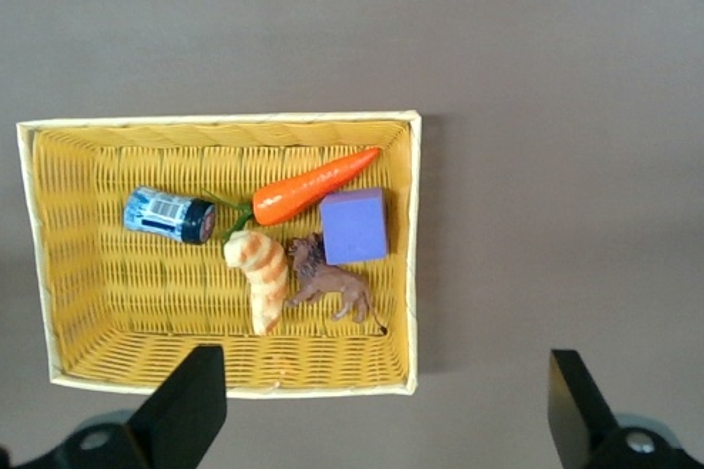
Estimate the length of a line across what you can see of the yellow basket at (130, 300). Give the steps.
Physical size ~ 38.4 cm
Opposite edges: (36, 261), (414, 252)
Size in the image = sqrt((414 - 36)**2 + (261 - 252)**2) = 378 px
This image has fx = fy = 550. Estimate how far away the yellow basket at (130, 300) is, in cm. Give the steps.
Depth = focal length * physical size / size in the image = 550 * 38.4 / 378 = 55.9 cm
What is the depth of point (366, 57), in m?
0.582
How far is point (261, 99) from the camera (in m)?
0.589
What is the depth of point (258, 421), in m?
0.643
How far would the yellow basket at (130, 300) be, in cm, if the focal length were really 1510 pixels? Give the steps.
Depth = focal length * physical size / size in the image = 1510 * 38.4 / 378 = 153.4 cm
